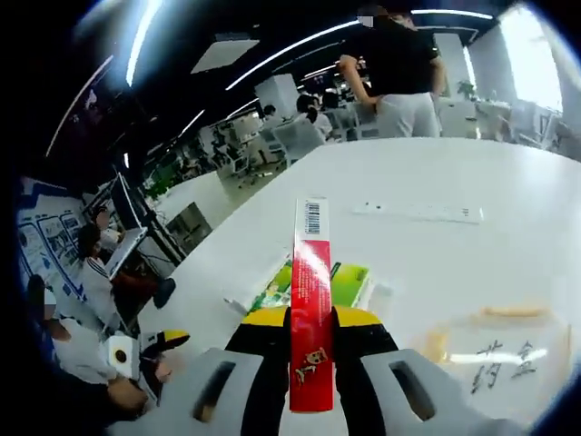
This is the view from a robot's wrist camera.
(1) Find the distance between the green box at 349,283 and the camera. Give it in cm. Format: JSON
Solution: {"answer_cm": 21.5}
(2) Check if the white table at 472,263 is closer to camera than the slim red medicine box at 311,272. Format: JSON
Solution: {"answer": false}
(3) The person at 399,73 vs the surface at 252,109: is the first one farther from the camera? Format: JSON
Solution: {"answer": false}
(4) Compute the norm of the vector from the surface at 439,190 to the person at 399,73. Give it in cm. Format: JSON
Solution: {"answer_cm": 88.3}
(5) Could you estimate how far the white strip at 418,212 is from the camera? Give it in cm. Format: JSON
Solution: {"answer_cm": 36.0}
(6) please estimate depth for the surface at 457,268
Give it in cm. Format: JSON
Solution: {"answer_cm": 22.6}
